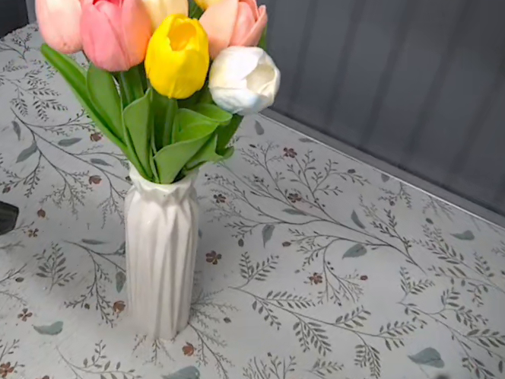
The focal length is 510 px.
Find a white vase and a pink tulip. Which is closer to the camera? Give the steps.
White vase: pixel (159, 205), depth ≈ 37.5 cm
Pink tulip: pixel (113, 12), depth ≈ 24.7 cm
Compare the depths: 24.7 < 37.5
Closer to the camera: pink tulip
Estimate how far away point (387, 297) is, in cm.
51.8
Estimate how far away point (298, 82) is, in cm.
70.1
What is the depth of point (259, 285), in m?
0.523
